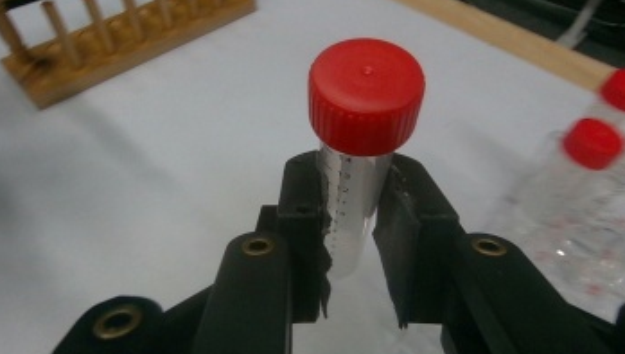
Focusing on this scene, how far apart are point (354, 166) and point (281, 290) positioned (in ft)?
0.094

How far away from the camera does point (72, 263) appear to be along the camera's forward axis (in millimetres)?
245

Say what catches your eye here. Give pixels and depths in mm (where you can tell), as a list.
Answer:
- red cap [367, 96]: 55 mm
- clear tube [354, 211]

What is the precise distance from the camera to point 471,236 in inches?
2.94

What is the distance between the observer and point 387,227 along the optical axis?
91mm

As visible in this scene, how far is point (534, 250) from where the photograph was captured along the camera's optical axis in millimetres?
198

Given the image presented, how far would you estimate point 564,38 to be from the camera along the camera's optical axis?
1.478 meters

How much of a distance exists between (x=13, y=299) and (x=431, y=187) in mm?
257

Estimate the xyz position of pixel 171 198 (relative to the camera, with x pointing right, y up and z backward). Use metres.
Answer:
(-0.100, -0.015, -0.278)

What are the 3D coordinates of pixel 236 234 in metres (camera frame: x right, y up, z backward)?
(-0.051, -0.039, -0.264)

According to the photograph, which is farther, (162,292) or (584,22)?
(584,22)

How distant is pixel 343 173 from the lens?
80 mm

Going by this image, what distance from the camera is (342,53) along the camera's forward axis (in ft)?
0.195

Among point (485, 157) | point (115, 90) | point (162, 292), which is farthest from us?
point (115, 90)

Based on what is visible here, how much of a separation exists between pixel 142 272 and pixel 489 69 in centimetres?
35.9

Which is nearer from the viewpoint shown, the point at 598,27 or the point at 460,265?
the point at 460,265

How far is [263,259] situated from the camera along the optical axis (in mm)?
68

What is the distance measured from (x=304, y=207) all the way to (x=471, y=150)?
0.277m
